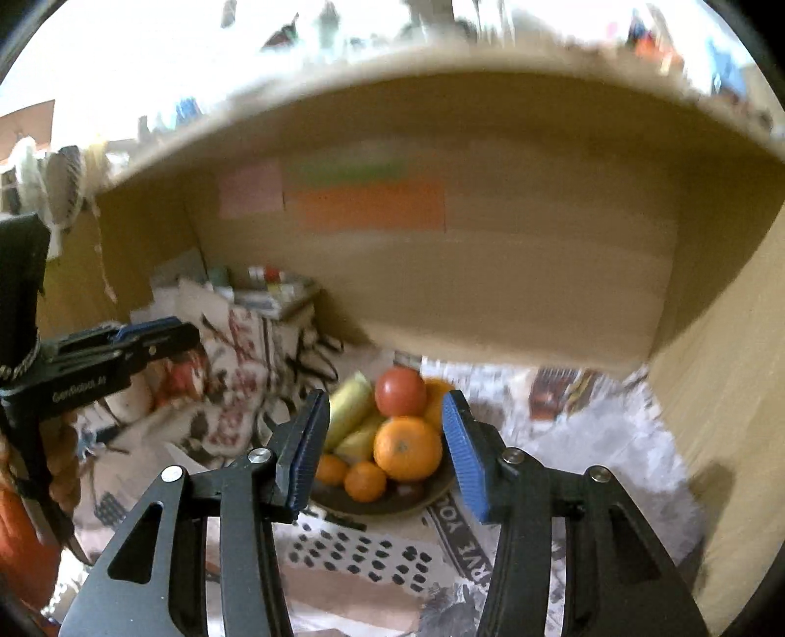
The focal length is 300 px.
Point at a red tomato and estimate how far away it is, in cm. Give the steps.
Location: (402, 394)
Opposite edges: (374, 392), (425, 390)
Span in pixels = sqrt((425 - 374)^2 + (392 - 390)^2) = 51 px
Physical span ≈ 4.7 cm
Depth = focal length * physical span / span in pixels = 300 * 4.7 / 51 = 27.6 cm
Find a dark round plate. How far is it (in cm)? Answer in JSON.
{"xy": [396, 502], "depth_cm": 23.5}
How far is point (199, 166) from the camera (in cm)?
36.7
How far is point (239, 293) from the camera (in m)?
0.406
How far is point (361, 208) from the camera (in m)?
0.380
